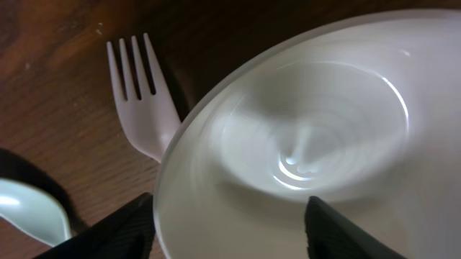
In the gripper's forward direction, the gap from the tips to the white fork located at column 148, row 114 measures 2.0 cm.
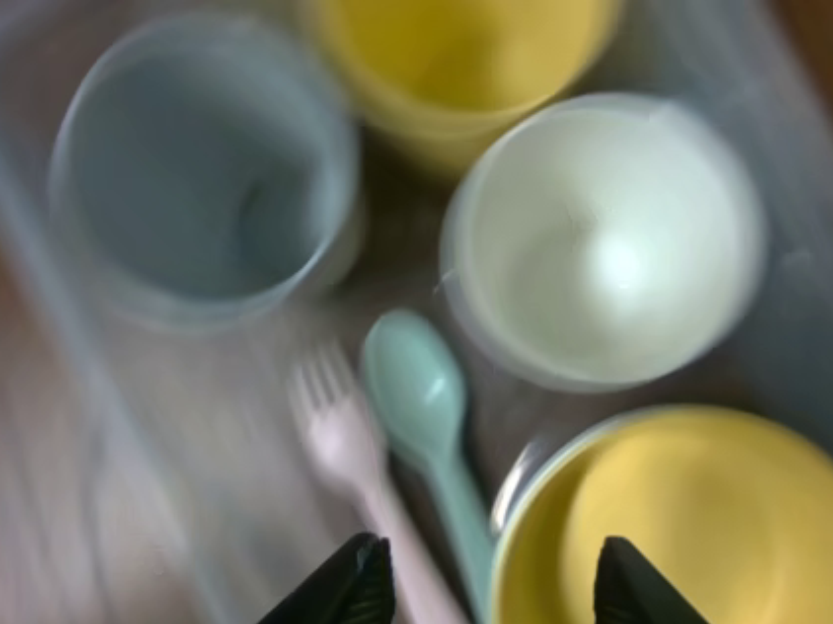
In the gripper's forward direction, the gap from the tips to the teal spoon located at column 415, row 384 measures 15.3 cm.
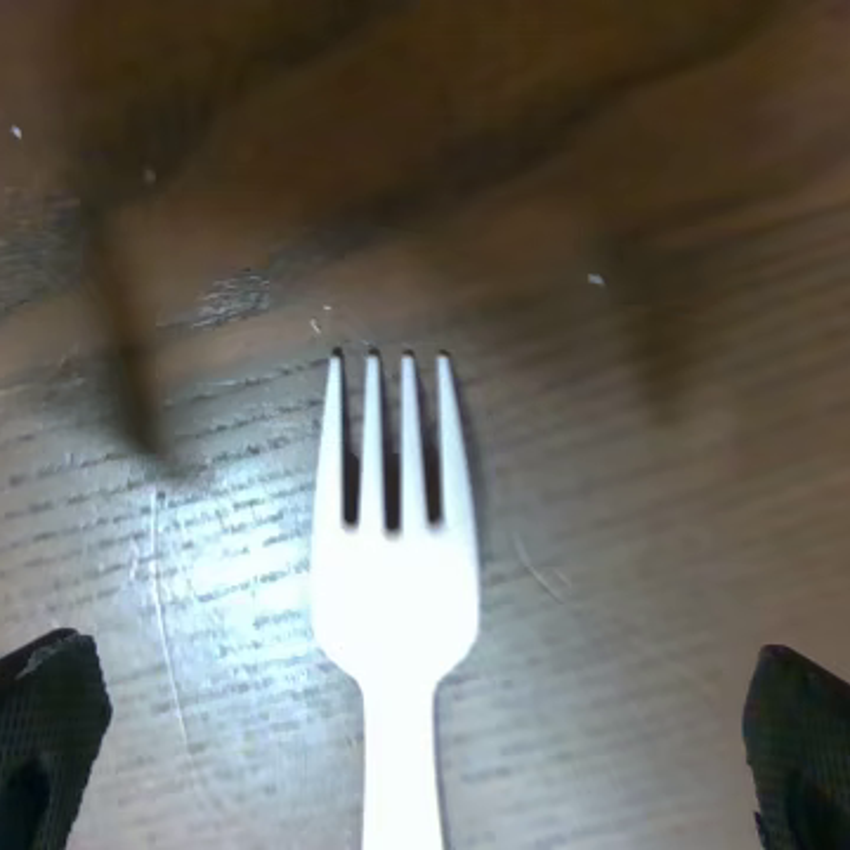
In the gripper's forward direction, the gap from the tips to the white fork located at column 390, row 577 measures 2.4 cm.
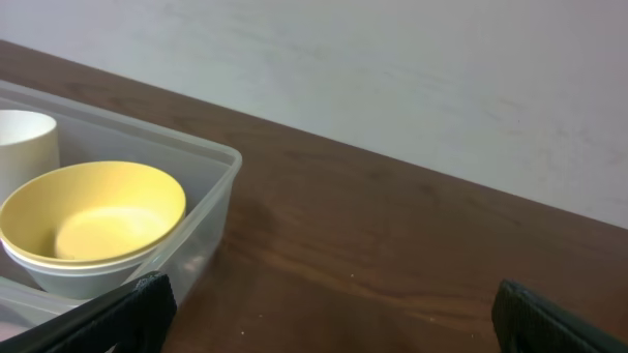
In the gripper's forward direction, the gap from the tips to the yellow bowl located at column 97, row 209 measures 17.2 cm.
